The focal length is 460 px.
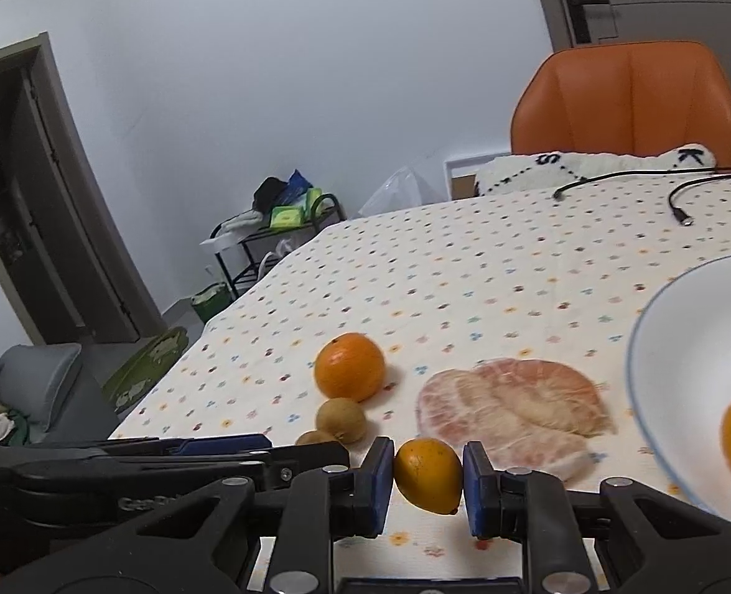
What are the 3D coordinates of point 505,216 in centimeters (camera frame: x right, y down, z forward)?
(14.3, -8.6, 46.4)

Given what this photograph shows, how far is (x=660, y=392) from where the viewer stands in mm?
158

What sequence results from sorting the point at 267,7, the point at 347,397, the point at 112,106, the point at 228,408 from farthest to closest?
the point at 112,106 → the point at 267,7 → the point at 228,408 → the point at 347,397

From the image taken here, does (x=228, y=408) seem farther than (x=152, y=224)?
No

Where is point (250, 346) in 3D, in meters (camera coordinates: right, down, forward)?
(-0.098, 0.041, 0.386)

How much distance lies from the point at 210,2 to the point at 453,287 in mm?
2117

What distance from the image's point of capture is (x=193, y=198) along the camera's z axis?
2.374 meters

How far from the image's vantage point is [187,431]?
0.307m

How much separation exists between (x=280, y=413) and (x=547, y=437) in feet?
0.564

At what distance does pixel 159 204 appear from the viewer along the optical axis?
98.37 inches

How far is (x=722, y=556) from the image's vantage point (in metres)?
0.045

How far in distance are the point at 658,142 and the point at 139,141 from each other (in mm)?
2510

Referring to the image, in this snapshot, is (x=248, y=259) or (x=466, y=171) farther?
(x=248, y=259)

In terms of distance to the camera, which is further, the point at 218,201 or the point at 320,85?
the point at 218,201

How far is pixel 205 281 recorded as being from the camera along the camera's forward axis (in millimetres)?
2653

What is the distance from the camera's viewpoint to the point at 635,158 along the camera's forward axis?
0.707m

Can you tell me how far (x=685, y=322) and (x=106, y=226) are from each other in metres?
2.832

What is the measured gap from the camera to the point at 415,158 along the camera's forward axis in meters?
1.814

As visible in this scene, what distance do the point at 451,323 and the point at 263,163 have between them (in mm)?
1984

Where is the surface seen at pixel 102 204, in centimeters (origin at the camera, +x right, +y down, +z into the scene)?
(-156.5, -56.8, 239.4)

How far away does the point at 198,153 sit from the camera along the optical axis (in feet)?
7.254

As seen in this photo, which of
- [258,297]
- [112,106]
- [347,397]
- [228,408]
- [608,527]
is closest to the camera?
[608,527]

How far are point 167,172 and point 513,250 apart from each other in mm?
2417
